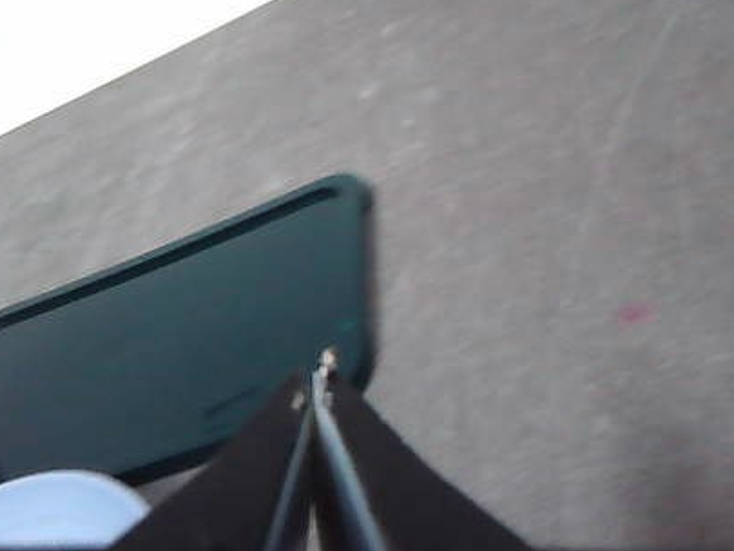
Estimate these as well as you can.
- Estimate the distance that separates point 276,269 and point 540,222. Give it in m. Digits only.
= 0.124
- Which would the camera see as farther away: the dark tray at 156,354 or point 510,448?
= dark tray at 156,354
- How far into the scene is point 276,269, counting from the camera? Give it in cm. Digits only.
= 38.3
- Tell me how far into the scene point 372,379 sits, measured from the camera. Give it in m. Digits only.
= 0.312
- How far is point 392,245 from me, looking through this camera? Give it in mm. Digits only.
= 369
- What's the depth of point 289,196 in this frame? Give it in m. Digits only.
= 0.424
